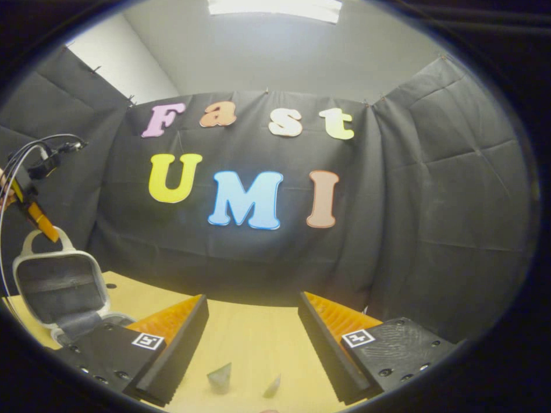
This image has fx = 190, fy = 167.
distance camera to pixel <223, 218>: 79.2 cm
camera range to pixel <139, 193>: 79.0 cm
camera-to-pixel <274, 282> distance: 75.4 cm
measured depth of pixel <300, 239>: 79.0 cm
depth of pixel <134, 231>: 75.2 cm
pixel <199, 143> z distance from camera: 84.8 cm
